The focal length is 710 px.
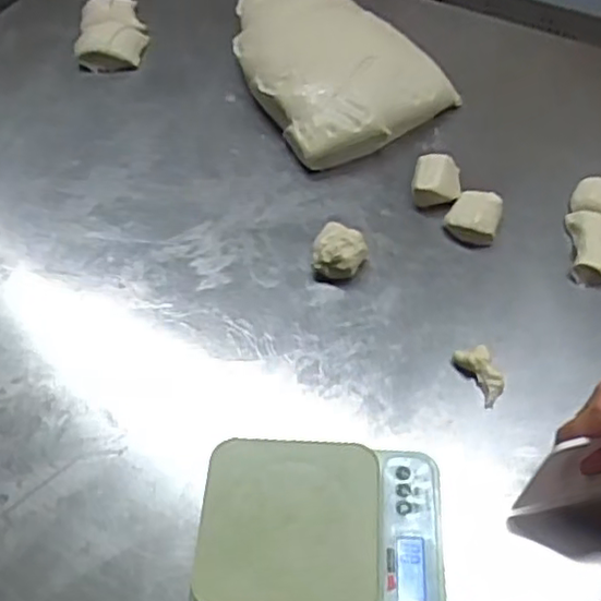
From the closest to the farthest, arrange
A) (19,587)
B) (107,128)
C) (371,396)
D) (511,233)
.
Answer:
(19,587), (371,396), (511,233), (107,128)

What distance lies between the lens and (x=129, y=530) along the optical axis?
0.586 m

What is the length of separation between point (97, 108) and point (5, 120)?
123mm

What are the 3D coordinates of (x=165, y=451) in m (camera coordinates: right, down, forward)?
(-0.120, 0.134, 0.631)

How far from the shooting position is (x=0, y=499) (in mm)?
604

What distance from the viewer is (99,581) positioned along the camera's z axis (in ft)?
1.835

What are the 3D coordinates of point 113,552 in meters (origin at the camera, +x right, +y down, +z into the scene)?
(-0.151, 0.205, 0.574)

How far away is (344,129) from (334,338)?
25.0 cm

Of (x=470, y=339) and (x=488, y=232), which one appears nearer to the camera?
(x=470, y=339)

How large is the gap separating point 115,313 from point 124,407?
0.347 ft

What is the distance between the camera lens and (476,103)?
894 mm

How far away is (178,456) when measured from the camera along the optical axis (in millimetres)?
628

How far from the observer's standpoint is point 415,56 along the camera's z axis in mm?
878

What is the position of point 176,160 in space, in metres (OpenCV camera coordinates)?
(-0.145, -0.163, 0.850)

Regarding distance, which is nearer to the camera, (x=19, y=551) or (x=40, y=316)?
(x=19, y=551)

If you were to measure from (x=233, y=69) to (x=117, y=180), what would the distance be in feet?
0.764

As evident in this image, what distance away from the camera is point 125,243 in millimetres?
782

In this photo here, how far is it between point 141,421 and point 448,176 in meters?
0.417

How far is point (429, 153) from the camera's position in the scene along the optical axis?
80.0cm

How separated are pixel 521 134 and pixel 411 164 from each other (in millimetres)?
139

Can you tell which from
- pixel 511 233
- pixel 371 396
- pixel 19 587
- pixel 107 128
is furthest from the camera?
pixel 107 128

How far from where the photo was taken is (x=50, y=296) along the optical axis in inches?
28.71
